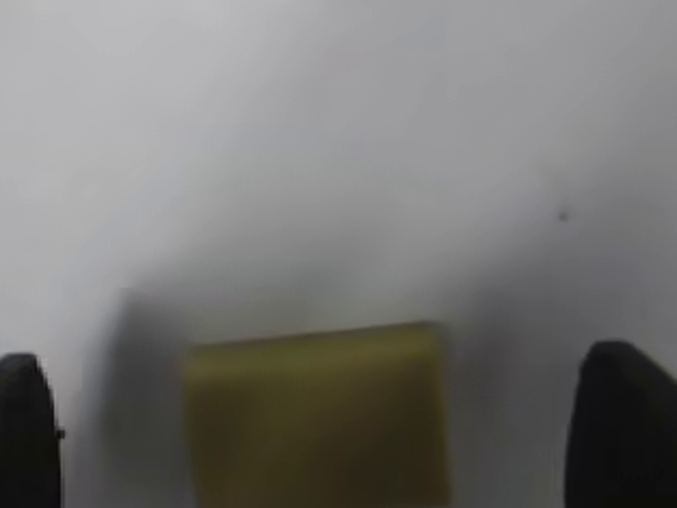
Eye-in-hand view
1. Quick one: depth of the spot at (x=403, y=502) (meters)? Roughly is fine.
0.13 m
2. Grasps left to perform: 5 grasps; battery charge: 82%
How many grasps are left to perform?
5 grasps.
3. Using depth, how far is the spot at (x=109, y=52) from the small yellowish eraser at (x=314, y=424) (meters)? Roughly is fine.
0.05 m
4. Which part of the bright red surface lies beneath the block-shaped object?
The surface is not red; it is pale grey or white.
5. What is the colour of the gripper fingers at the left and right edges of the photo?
Black.
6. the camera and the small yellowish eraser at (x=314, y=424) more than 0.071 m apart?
yes
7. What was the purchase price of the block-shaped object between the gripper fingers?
The photo cannot show its price.
